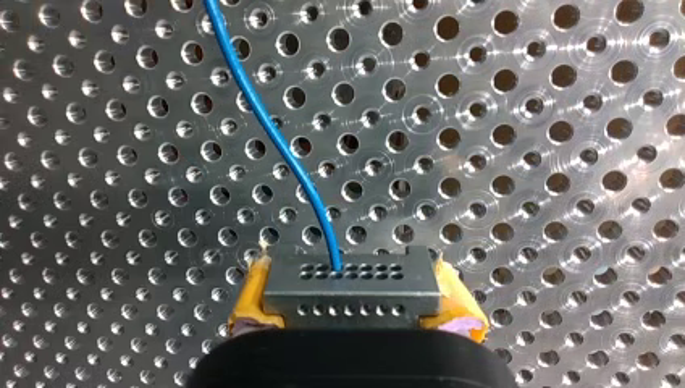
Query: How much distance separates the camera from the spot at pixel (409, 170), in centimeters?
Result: 19.7 cm.
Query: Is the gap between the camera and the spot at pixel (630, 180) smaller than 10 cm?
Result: Nope.
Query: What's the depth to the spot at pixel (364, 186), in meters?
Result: 0.203 m.
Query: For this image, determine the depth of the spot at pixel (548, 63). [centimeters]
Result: 17.5 cm.
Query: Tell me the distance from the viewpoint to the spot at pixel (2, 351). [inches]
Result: 10.8 in.
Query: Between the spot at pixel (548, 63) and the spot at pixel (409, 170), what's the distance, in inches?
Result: 2.5 in.
